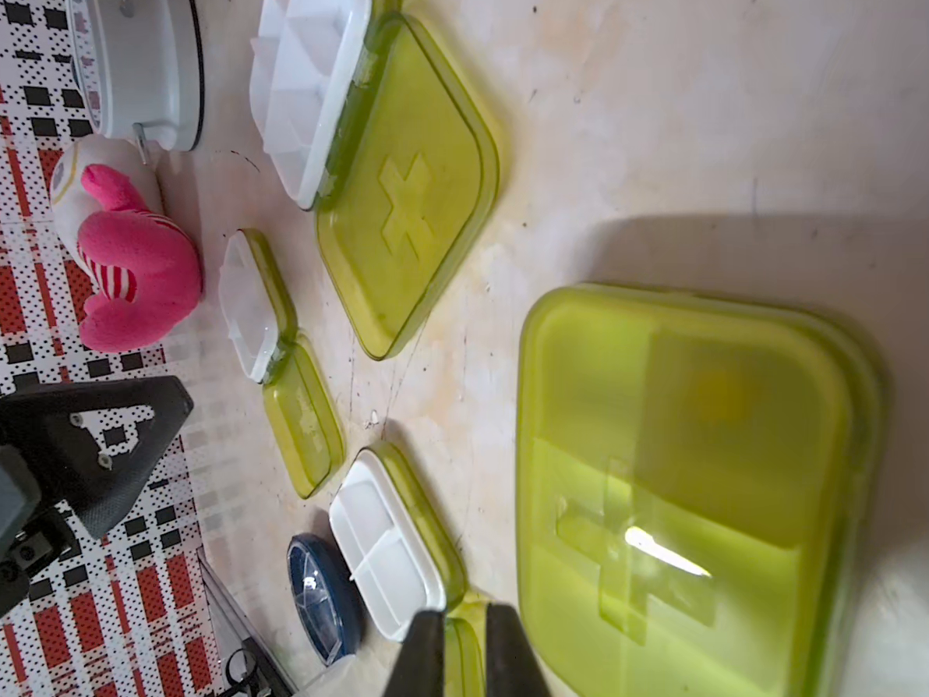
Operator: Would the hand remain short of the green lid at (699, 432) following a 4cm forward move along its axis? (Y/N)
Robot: N
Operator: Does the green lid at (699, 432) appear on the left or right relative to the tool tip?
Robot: It's right for the green lid at (699, 432).
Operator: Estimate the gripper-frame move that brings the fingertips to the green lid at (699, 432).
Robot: Go 4.3cm right, 3.4cm up and 1.7cm forward.
